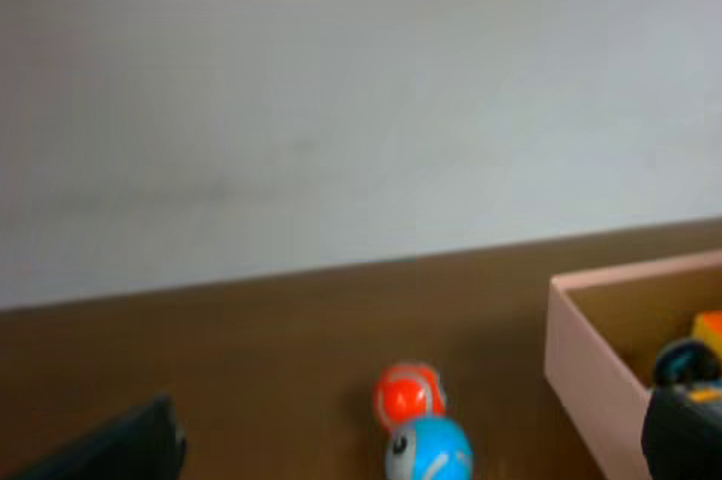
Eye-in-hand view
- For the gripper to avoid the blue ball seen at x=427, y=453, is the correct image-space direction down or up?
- Up
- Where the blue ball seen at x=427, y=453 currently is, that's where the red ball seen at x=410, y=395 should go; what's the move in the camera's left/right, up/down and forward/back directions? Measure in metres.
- 0.011 m to the right, 0.021 m down, 0.053 m back
